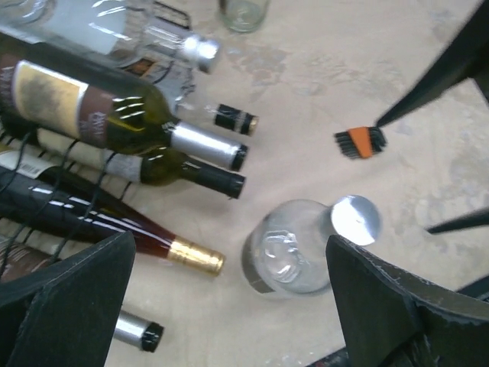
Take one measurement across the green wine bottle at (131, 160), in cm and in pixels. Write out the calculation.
True span ~ 28.7 cm
Endpoints: (8, 134), (243, 185)
Apparent span = sqrt((243 - 8)**2 + (185 - 134)**2) = 240 px
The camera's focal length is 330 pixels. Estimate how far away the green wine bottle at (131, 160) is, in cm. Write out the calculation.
Distance = focal length * true span / apparent span = 330 * 28.7 / 240 = 39.5 cm
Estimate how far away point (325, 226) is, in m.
0.218
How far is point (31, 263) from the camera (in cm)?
32.2
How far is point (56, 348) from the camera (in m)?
0.087
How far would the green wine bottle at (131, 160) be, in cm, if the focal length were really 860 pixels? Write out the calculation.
Distance = focal length * true span / apparent span = 860 * 28.7 / 240 = 102.8 cm
